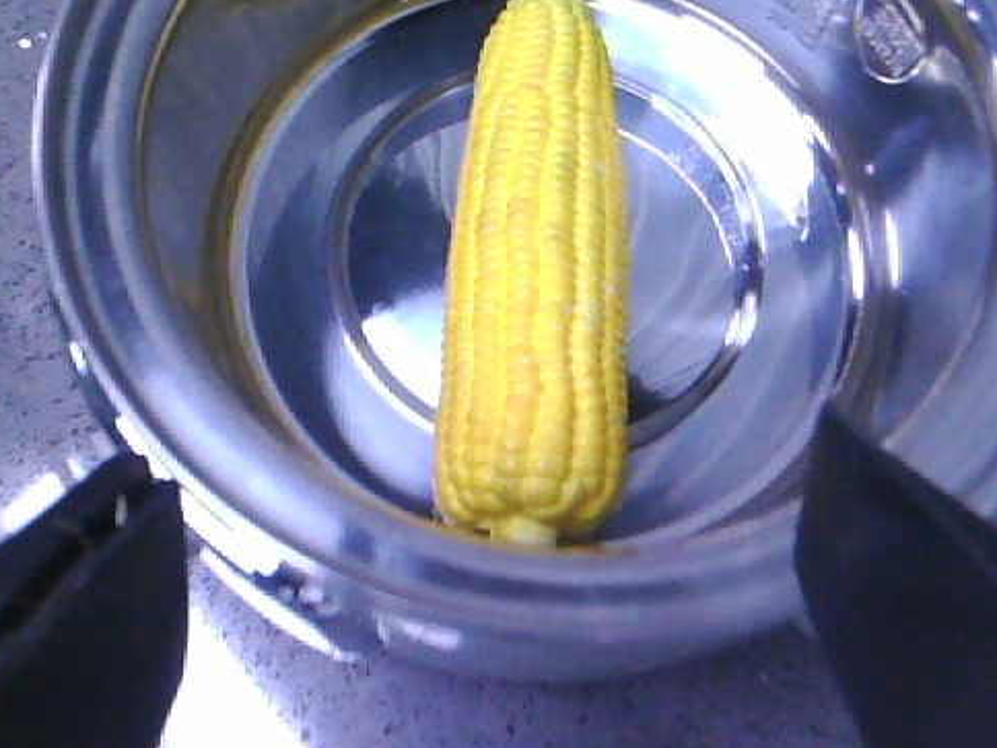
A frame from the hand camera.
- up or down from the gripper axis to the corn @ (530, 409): Down
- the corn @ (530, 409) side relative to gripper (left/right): Right
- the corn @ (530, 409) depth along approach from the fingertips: 4.2 inches
